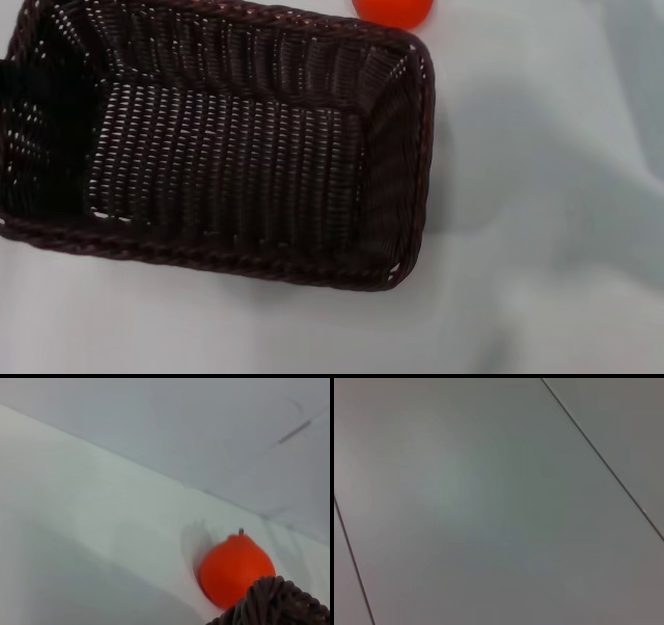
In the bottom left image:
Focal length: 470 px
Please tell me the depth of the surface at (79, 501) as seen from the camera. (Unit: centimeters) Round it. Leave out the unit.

42

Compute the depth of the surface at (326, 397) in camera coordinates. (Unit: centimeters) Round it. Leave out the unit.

50

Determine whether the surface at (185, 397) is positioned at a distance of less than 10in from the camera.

No

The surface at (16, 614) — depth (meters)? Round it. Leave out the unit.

0.31

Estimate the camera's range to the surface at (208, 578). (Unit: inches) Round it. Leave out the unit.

18

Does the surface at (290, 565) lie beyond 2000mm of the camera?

No

